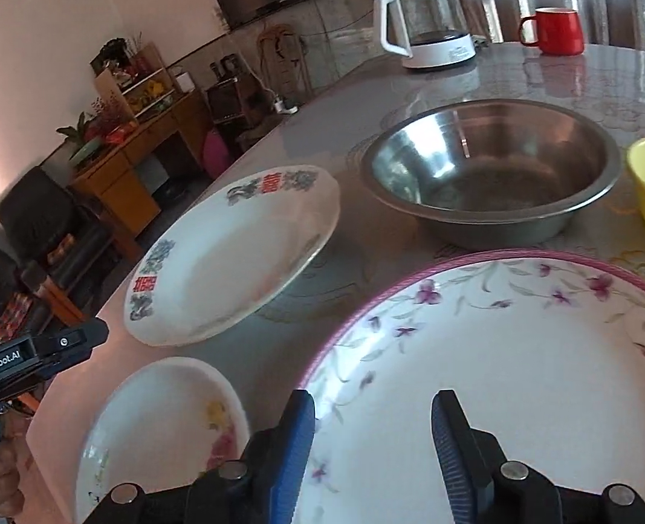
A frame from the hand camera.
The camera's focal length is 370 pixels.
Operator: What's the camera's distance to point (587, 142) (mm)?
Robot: 194mm from the camera.
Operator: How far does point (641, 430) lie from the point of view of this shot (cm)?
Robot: I'd say 10.1cm.
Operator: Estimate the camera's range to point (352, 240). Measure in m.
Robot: 0.279m.
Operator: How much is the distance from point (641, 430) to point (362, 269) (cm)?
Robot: The distance is about 19.5cm.
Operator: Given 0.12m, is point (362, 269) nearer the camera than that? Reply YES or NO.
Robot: NO
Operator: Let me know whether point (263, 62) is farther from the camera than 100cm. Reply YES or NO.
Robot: YES
